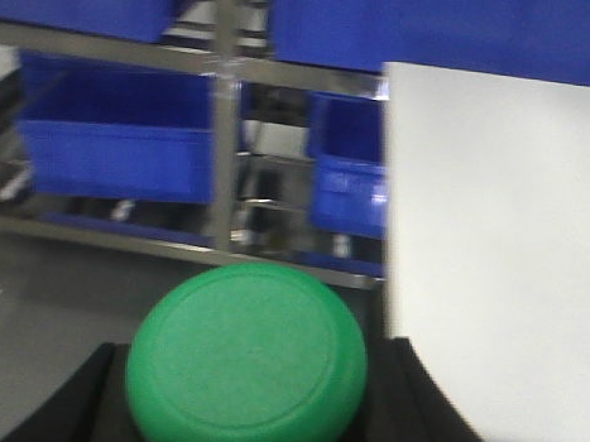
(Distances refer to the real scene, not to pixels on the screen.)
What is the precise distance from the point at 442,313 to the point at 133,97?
1197 millimetres

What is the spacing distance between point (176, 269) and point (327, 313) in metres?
1.402

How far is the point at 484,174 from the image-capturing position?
0.629 m

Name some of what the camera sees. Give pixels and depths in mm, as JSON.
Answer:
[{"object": "green button", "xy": [245, 369], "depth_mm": 92}]

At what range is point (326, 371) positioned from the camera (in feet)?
0.301

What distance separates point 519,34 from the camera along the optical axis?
807mm

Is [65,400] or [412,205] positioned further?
[412,205]

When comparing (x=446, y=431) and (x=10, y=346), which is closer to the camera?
(x=446, y=431)

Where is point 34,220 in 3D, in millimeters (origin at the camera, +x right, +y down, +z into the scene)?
(-498, -1, 1169)

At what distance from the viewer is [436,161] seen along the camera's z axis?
64.0 centimetres

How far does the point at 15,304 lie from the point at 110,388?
1389 mm

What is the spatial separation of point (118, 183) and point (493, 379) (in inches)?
37.47

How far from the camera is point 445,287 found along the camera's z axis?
1.698 ft

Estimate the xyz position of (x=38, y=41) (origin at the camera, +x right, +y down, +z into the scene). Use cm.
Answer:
(-37.3, -26.3, 89.3)

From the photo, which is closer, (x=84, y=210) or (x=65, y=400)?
(x=65, y=400)

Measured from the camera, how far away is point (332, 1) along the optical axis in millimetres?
807

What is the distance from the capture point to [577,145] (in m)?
0.676

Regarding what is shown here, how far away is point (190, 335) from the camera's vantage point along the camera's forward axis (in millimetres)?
96
